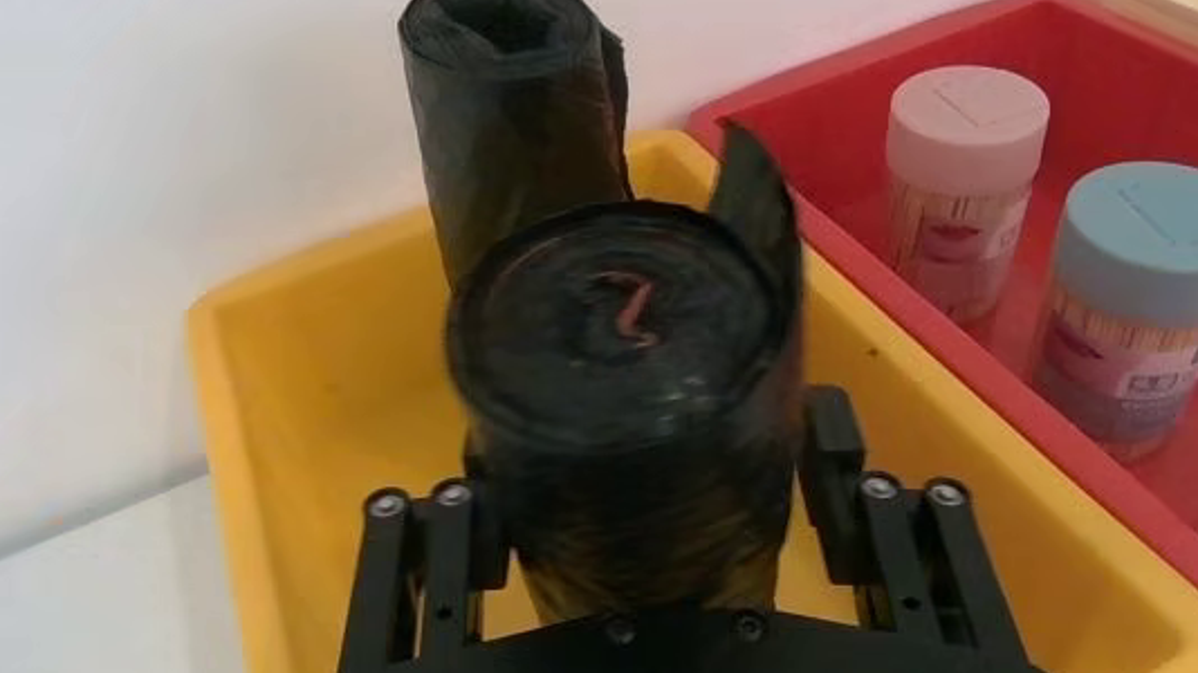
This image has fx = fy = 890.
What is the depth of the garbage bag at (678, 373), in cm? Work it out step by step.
Actual span ≈ 4.2 cm
Endpoints: (458, 388), (798, 365)
Span in pixels = sqrt((798 - 458)^2 + (388 - 365)^2) = 341 px
Depth = focal length * actual span / span in pixels = 890 * 4.2 / 341 = 11.0 cm
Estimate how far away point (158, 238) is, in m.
0.258
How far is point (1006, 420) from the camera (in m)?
0.215
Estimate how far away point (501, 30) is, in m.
0.192
